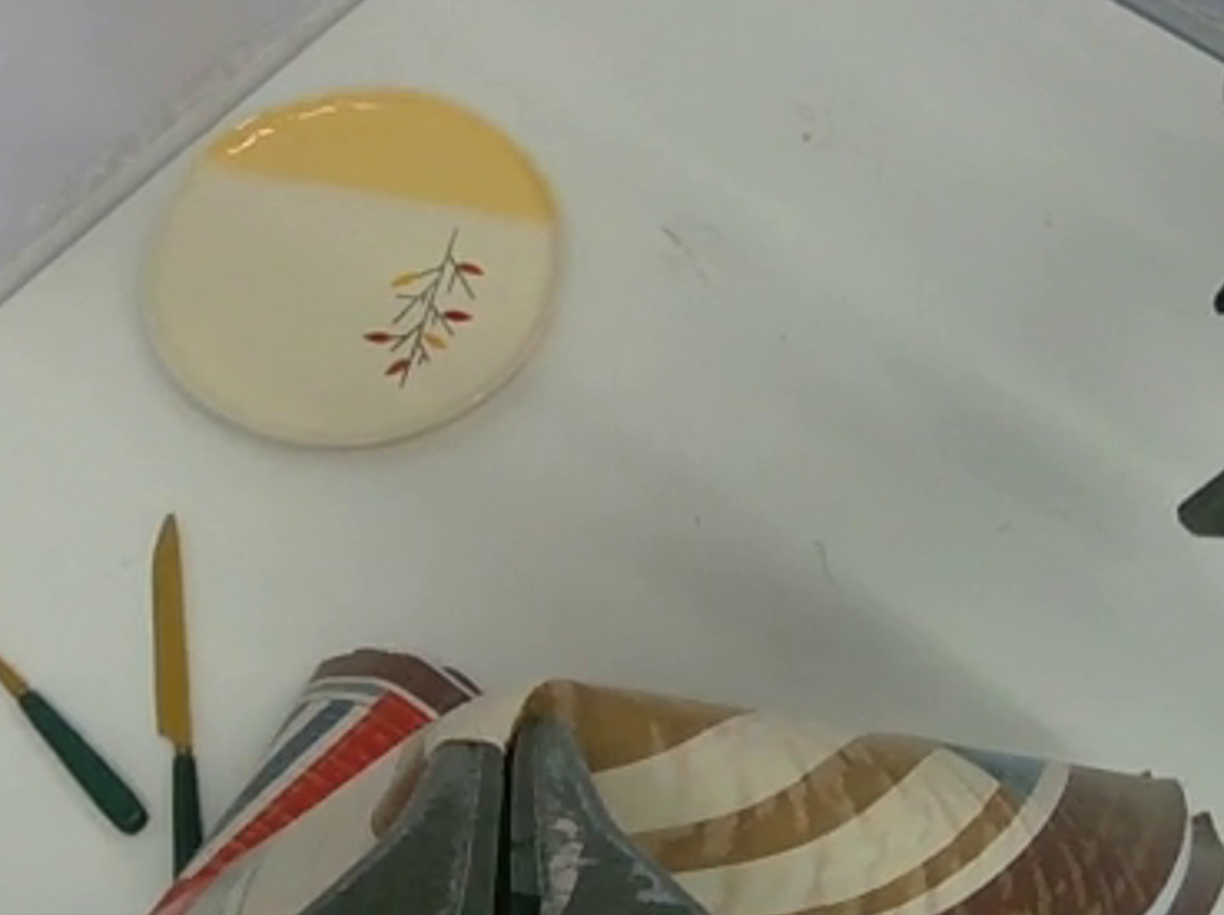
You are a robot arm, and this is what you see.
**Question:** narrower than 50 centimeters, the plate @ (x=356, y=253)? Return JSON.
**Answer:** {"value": true}

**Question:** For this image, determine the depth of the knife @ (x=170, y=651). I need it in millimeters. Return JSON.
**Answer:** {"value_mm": 580}

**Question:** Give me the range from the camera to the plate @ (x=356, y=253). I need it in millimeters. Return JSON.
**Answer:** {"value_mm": 653}

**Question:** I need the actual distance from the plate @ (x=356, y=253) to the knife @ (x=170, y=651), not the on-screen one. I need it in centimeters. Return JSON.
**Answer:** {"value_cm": 22.2}

